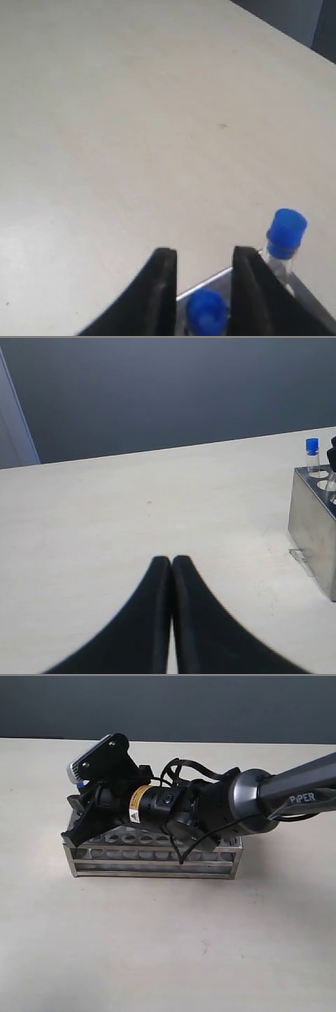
State the gripper-frame displacement from the fingertips to the blue-capped tube located at [207, 309]. Use a full sentence.

In gripper coordinates, the offset from the fingertips to the blue-capped tube located at [207, 309] is 0 millimeters right, 6 millimeters down and 7 millimeters back.

